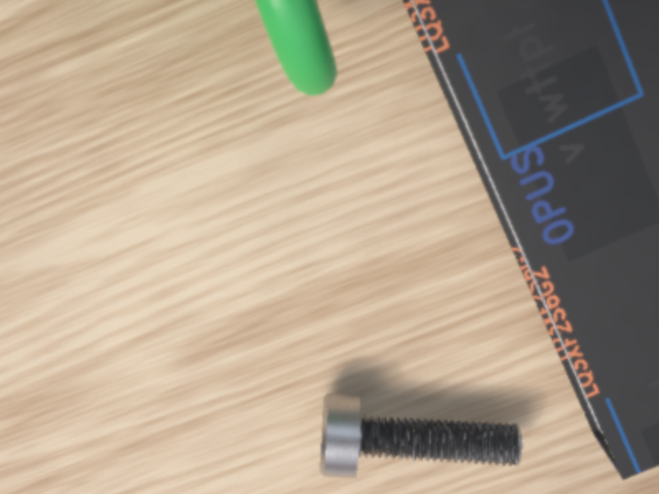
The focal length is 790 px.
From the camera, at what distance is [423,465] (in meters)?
0.241

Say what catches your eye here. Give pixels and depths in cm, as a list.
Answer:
- bolt [408,438]: 22.1 cm

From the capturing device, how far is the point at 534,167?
0.632ft

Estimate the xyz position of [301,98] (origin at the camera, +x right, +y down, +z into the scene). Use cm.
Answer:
(-0.8, -4.0, 21.3)

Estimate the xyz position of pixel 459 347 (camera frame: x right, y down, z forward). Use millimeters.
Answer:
(38, 29, 231)

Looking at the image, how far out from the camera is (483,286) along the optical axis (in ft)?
0.743

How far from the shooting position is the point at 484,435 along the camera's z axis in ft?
0.728

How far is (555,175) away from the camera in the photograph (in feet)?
0.633

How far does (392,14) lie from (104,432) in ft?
0.482

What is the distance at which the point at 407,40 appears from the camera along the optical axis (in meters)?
0.209

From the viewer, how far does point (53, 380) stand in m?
0.235

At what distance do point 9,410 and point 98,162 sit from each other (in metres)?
0.081

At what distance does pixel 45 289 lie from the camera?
0.228 m
